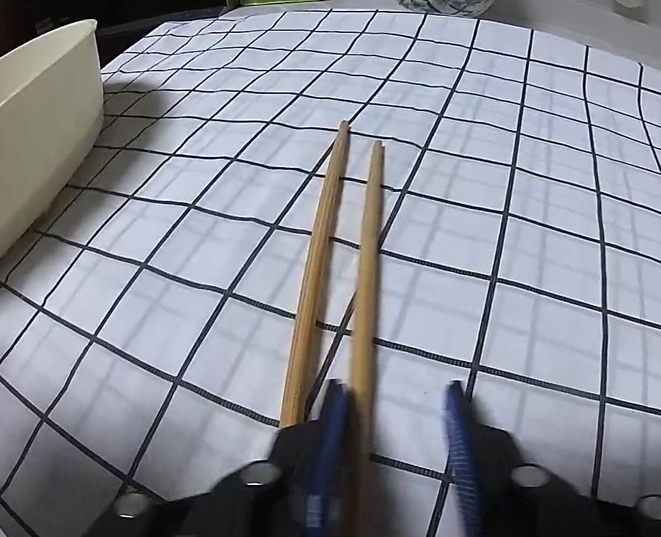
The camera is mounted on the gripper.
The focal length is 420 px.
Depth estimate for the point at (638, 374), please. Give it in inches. 5 inches
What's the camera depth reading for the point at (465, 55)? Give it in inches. 11 inches
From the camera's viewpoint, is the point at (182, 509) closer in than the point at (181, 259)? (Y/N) Y
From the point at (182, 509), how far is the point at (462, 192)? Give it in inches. 7 inches
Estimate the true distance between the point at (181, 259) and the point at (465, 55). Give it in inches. 10 inches
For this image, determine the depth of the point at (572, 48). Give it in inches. 10 inches
